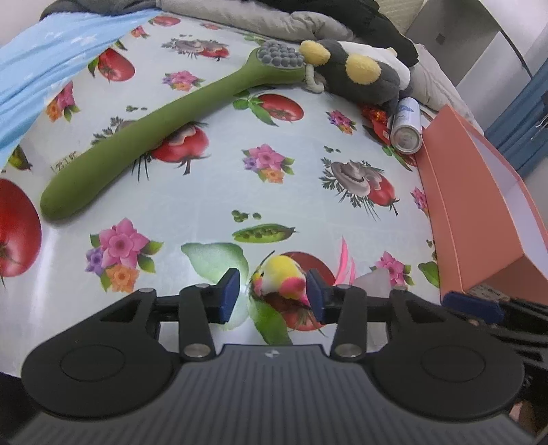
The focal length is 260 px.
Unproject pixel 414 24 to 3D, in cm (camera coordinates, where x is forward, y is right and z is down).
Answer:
(140.4, 114.5, -155.1)

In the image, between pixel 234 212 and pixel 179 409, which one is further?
pixel 234 212

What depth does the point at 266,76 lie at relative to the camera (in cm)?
34.5

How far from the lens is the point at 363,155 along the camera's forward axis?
356 mm

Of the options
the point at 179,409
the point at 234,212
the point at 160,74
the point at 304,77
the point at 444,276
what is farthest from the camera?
the point at 304,77

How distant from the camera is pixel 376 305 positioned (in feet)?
0.308

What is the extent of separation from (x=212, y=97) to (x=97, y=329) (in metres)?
0.279

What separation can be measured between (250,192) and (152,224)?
0.096m

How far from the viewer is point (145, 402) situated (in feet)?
0.126

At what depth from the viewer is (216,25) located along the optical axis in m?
0.456

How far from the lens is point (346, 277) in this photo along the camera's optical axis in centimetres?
22.6

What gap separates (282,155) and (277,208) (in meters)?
0.078

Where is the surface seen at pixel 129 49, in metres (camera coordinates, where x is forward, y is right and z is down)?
(0.289, -0.224, -0.257)

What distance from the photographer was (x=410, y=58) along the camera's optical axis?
0.539m

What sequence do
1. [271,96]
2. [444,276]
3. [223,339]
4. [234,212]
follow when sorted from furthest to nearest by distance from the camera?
1. [271,96]
2. [444,276]
3. [234,212]
4. [223,339]

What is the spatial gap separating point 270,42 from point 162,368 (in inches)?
18.07

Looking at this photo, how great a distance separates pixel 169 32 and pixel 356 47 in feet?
1.186

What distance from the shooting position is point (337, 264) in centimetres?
23.0

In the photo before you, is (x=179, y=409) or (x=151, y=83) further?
(x=151, y=83)

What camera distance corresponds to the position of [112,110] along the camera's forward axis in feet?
0.763

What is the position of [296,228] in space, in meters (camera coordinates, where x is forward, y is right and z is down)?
(0.236, 0.021, 0.013)

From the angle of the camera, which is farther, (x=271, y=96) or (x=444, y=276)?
(x=271, y=96)

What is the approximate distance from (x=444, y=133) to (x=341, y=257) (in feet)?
1.048
